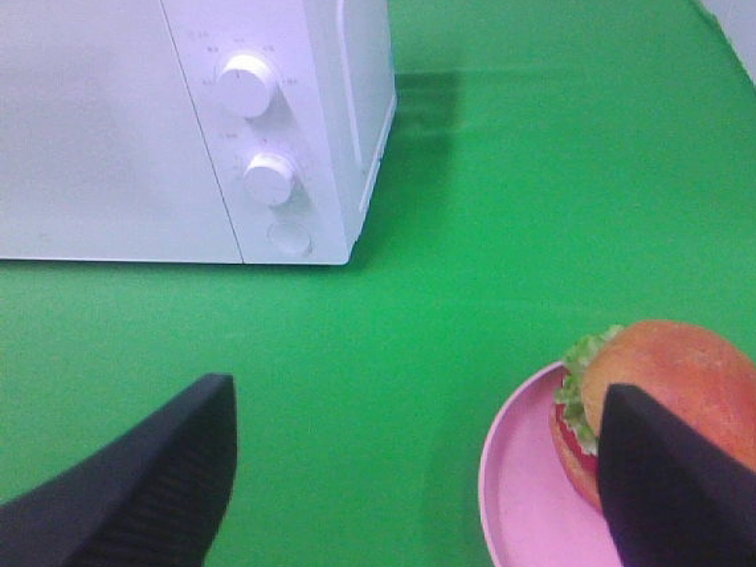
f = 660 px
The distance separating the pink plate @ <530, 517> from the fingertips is 29.1 cm.
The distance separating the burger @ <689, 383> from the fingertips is 24.0 cm.
